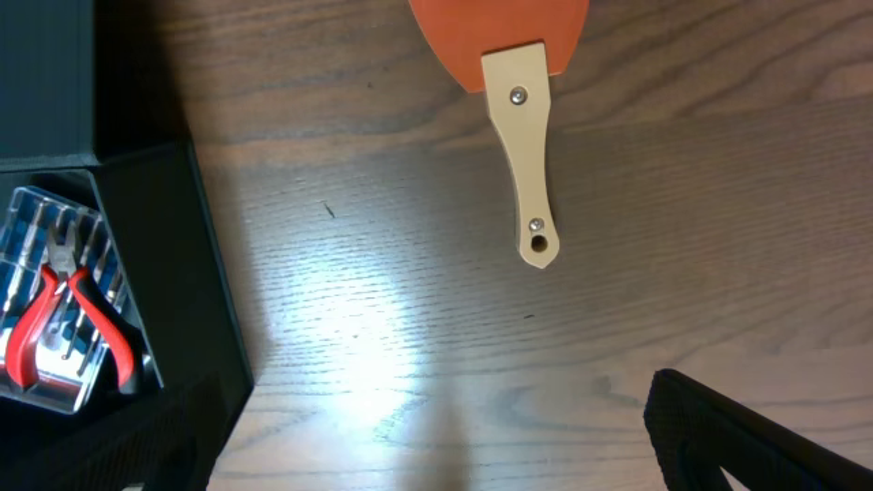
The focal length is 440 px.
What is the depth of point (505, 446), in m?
0.345
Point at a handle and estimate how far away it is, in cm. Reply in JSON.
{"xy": [513, 67], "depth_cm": 23.2}
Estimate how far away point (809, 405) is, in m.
0.336
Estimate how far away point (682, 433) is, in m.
0.082
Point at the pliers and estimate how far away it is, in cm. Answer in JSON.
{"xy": [62, 273], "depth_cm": 25.4}
